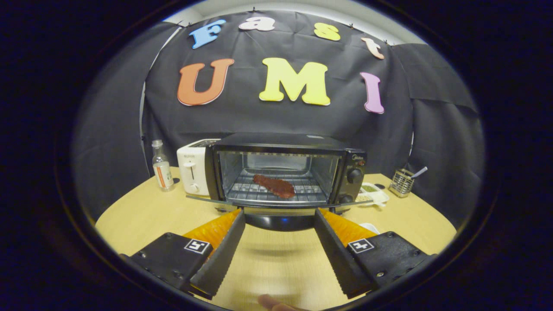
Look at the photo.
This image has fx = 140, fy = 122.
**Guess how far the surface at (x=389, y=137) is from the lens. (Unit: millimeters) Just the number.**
678

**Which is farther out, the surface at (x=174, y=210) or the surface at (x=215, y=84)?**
surface at (x=215, y=84)

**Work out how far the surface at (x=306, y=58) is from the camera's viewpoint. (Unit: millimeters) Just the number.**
549

